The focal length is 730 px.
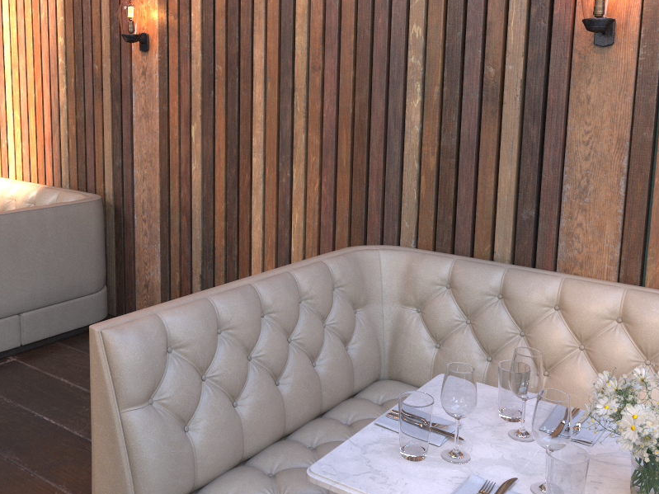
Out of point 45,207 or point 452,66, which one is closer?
point 452,66

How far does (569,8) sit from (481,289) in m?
1.22

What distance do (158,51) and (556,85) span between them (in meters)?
2.44

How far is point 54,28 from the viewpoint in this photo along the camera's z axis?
193 inches

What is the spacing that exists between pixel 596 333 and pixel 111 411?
6.02 ft

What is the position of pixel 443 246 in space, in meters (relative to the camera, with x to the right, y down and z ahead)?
(0.54, -0.01, 3.48)

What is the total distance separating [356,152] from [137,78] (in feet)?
5.60

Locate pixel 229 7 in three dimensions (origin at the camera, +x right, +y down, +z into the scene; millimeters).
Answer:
(-557, -1341, 3977)

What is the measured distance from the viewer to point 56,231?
171 inches

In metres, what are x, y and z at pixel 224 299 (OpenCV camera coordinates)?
(-0.38, 0.19, 2.66)

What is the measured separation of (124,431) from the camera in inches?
89.6

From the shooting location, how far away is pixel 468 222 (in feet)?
11.1

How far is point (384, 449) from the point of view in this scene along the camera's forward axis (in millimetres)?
1984

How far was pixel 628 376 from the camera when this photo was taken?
2.84 meters

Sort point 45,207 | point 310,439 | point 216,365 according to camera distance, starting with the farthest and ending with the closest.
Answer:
1. point 45,207
2. point 310,439
3. point 216,365

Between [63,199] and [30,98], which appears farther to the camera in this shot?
[30,98]

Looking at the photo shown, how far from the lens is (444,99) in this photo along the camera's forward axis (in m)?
3.34

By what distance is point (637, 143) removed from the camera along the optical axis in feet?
9.56

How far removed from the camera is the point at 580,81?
3.01 metres

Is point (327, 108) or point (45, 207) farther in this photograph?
point (45, 207)

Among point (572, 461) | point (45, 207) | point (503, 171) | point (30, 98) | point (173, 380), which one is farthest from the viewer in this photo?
point (30, 98)

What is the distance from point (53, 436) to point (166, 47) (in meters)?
2.30

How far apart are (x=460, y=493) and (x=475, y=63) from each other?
6.70 ft
